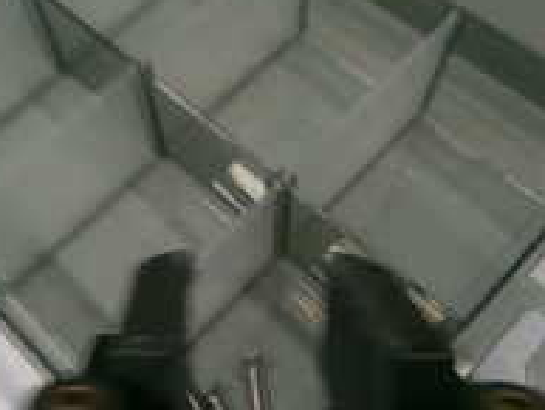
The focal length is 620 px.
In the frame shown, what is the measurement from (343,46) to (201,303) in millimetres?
100

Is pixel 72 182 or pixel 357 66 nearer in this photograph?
pixel 72 182

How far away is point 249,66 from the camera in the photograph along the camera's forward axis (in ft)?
0.638

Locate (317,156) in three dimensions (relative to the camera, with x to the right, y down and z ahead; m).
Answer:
(0.010, -0.011, 0.144)

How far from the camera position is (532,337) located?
14.4cm

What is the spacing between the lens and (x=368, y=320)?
7.5cm

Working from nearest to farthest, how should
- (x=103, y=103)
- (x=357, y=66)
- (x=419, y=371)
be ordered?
1. (x=419, y=371)
2. (x=103, y=103)
3. (x=357, y=66)

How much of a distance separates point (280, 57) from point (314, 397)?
107mm

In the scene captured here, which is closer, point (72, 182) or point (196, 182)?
point (72, 182)

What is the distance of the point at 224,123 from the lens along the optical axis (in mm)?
193

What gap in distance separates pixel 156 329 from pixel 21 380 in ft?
0.342

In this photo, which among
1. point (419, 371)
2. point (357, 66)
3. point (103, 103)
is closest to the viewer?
point (419, 371)

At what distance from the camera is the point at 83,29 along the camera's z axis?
0.159 m

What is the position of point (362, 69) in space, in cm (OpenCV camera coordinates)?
(2.7, -4.2, 20.0)

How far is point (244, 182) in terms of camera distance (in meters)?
0.169

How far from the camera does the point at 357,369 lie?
0.250 ft

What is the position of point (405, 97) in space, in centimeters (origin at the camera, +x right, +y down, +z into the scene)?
(3.4, -2.8, 17.0)

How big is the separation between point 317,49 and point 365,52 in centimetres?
1.5

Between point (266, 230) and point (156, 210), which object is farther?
point (156, 210)

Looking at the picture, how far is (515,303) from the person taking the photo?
132mm

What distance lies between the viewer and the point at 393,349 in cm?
6.9

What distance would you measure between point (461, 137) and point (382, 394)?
5.29 inches

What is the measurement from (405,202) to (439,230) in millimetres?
12
